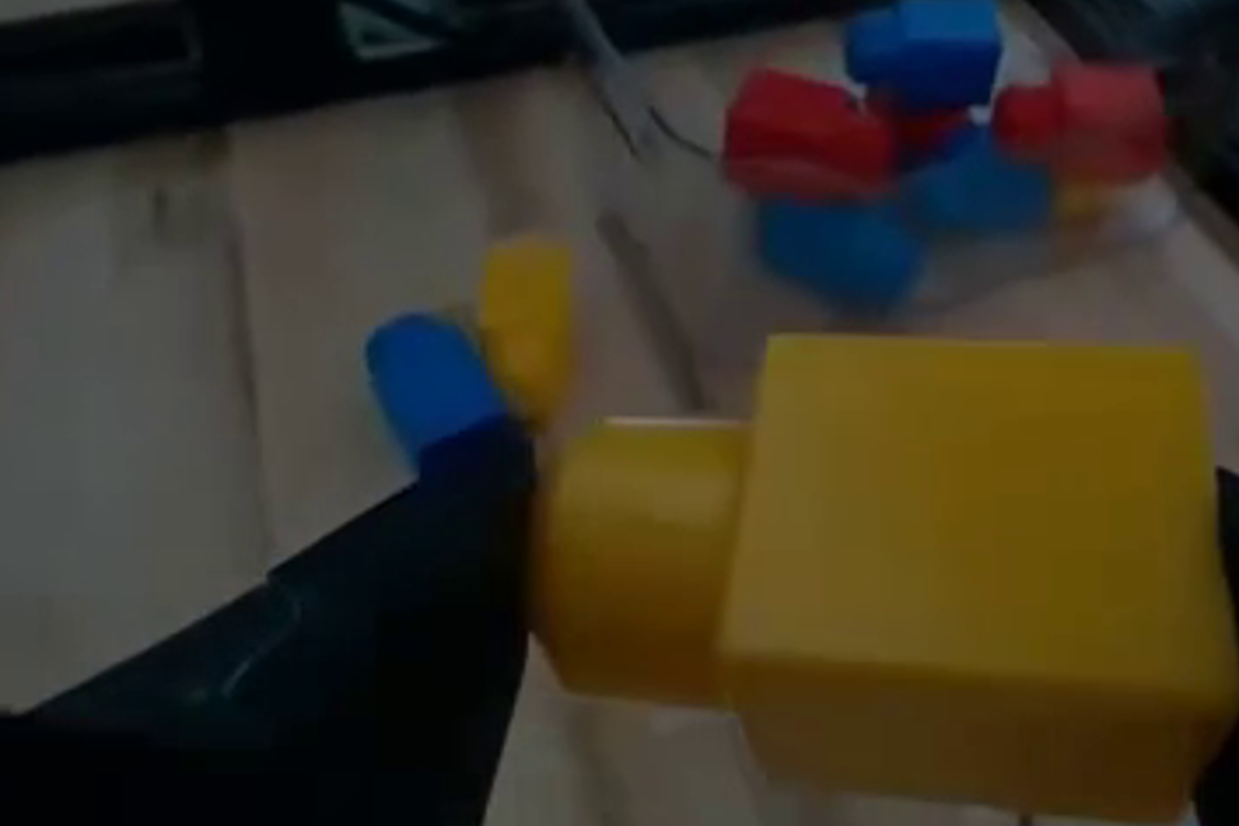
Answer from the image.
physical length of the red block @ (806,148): 6.1 cm
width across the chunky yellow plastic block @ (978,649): 3.6 cm
